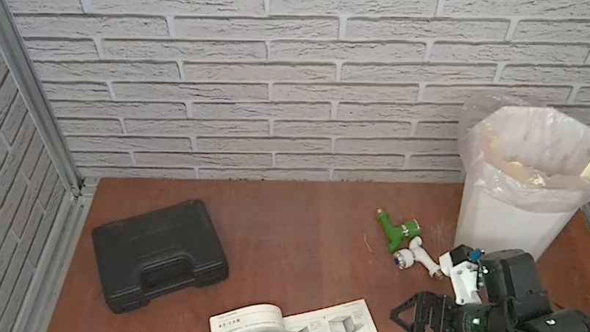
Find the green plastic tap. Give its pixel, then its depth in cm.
(399, 237), 111.3 cm
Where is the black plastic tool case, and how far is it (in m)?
(143, 259), 1.021 m
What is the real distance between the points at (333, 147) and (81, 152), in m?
0.569
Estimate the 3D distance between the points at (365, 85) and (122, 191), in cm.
59.6
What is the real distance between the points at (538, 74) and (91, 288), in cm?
97.6
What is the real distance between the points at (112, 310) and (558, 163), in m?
0.878
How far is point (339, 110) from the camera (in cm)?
111.6
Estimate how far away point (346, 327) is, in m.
0.982
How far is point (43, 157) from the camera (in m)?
1.137
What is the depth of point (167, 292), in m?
1.015
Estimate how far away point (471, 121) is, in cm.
92.7
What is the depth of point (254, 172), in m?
1.245
